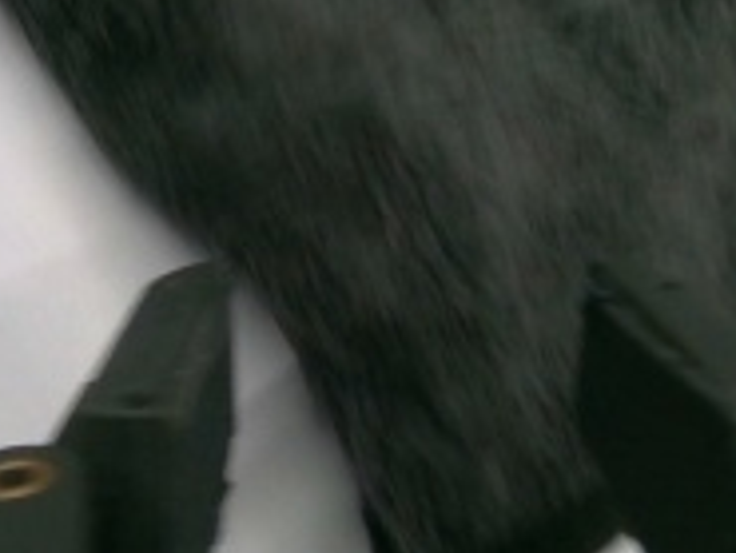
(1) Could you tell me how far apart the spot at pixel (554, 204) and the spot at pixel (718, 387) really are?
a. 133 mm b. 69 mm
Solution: b.
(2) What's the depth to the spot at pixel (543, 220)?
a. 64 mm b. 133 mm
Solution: b.
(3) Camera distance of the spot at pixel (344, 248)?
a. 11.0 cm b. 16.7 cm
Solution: a.
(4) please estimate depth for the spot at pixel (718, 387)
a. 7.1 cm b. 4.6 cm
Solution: a.
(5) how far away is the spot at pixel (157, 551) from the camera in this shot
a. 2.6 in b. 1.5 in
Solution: a.
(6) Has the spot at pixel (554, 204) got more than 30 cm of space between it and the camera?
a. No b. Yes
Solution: a.
